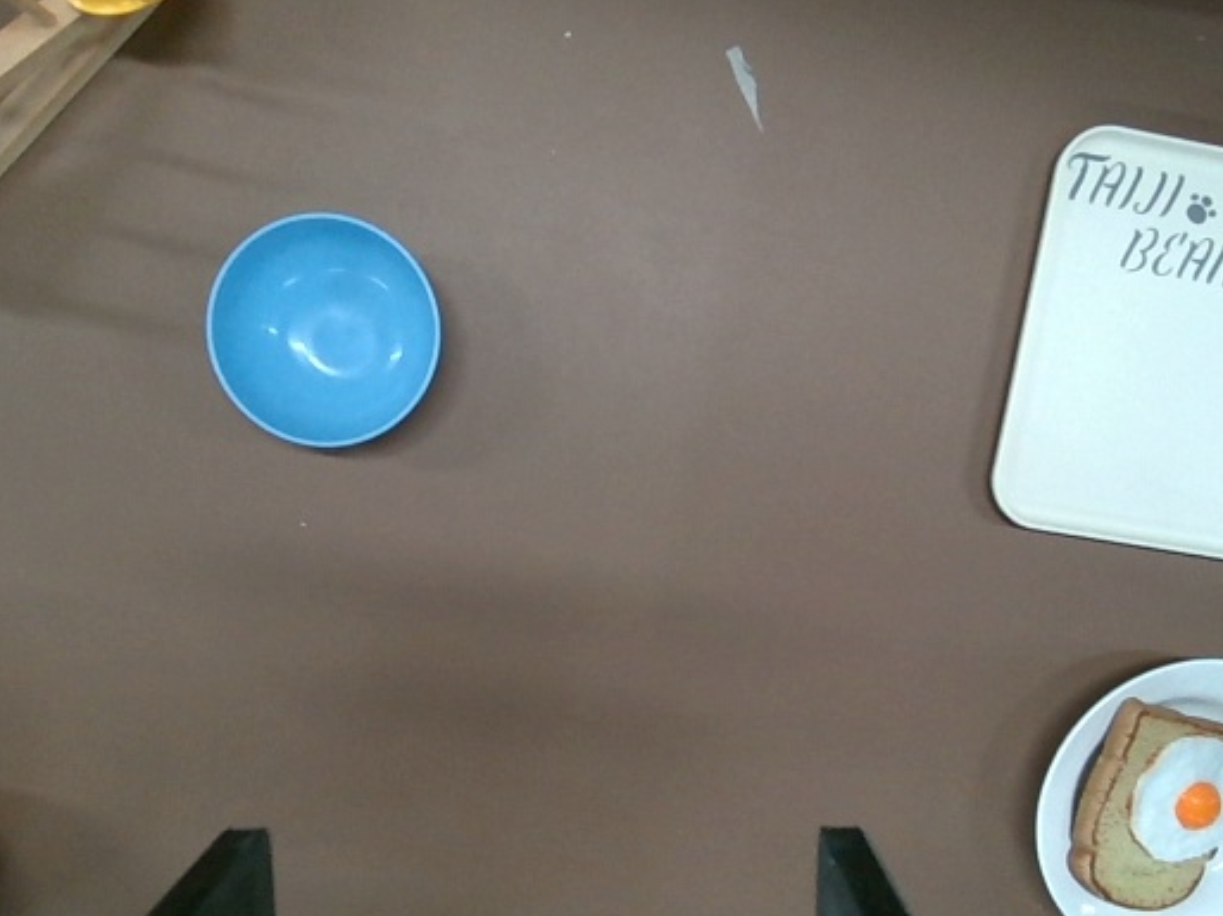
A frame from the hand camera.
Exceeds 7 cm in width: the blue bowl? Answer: Yes
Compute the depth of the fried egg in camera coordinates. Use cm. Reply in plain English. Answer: The camera sees the fried egg at a depth of 60.5 cm.
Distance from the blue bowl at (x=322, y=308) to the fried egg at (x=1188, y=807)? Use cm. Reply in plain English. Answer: The vector from the fried egg at (x=1188, y=807) to the blue bowl at (x=322, y=308) has a length of 64.7 cm.
